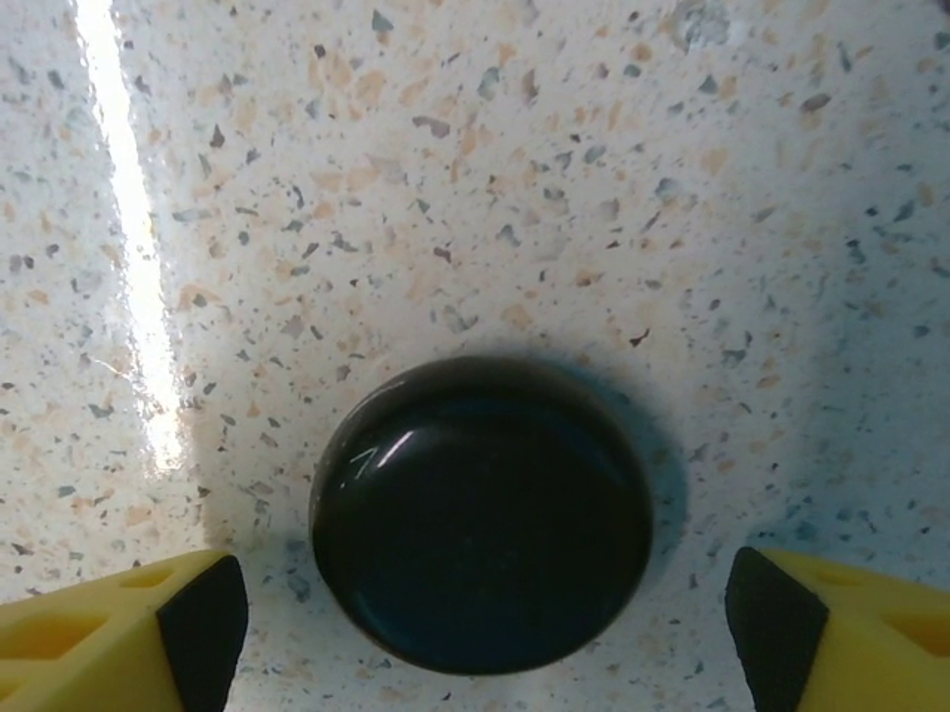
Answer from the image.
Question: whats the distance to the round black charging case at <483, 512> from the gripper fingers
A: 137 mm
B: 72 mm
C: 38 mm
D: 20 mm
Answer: D

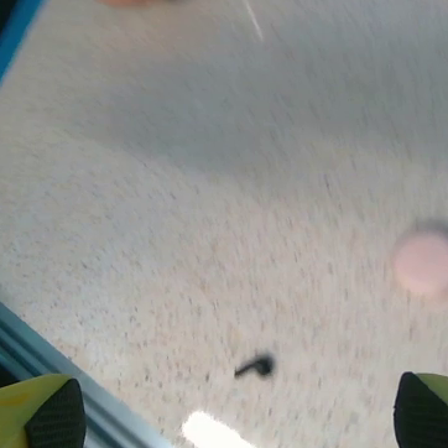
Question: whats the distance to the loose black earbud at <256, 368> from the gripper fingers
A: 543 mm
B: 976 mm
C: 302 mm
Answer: C

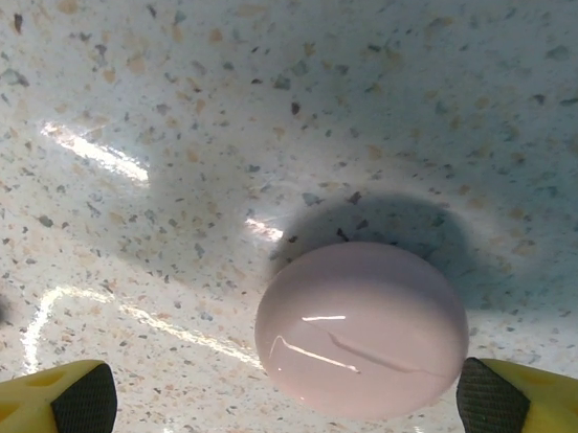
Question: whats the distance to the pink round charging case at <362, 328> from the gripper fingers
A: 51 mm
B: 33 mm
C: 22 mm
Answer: C

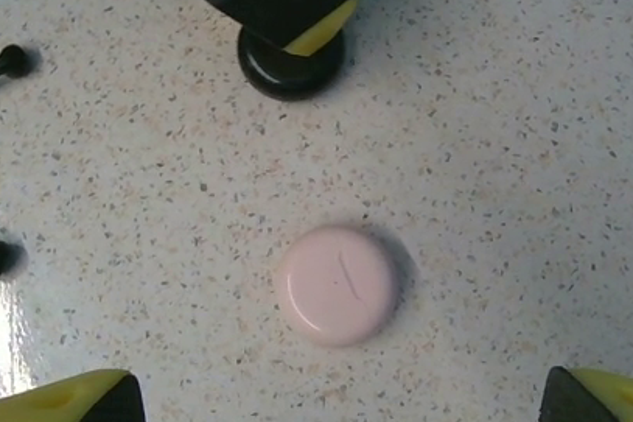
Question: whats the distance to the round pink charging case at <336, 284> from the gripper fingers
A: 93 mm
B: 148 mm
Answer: B

